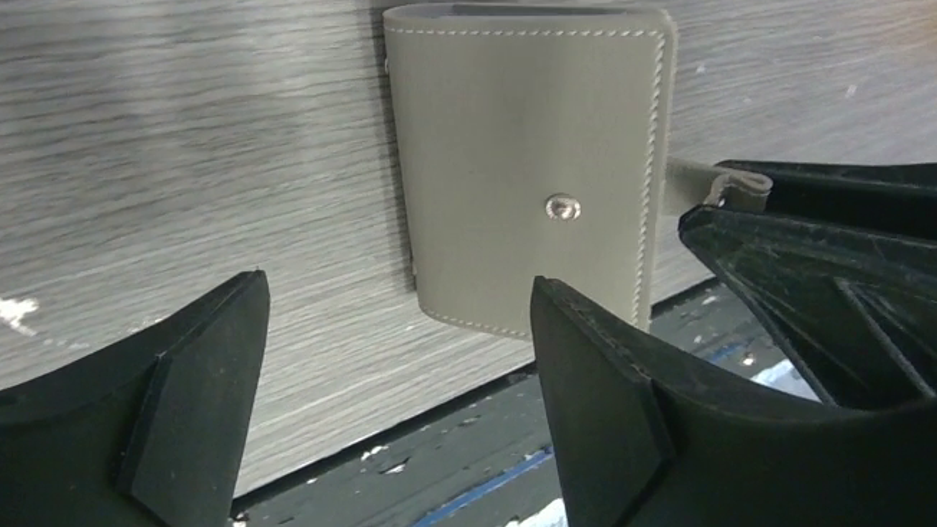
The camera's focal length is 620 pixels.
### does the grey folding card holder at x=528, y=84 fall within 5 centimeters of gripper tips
no

